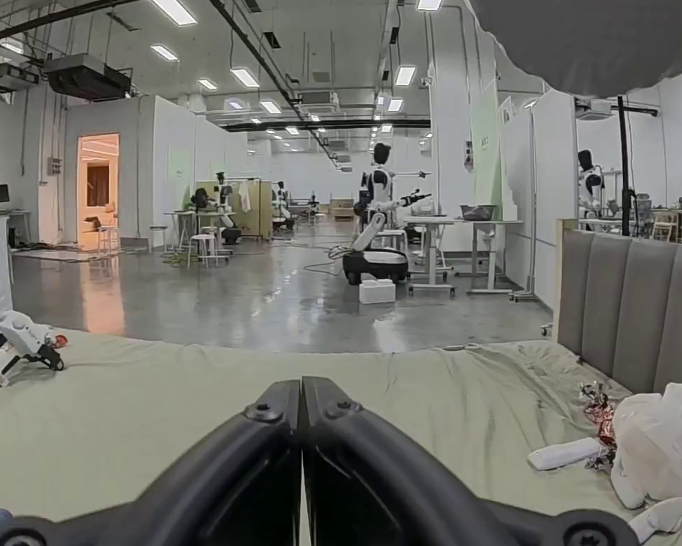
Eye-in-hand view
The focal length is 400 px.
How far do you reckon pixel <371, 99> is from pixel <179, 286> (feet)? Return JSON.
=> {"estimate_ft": 18.1}
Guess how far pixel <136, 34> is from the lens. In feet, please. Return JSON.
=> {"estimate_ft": 21.0}
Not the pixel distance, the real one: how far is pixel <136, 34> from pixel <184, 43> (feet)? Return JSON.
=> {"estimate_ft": 3.5}
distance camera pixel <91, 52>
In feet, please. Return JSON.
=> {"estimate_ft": 18.6}
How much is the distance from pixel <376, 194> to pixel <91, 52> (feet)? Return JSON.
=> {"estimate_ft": 20.2}
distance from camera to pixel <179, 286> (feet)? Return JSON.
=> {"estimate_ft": 14.2}
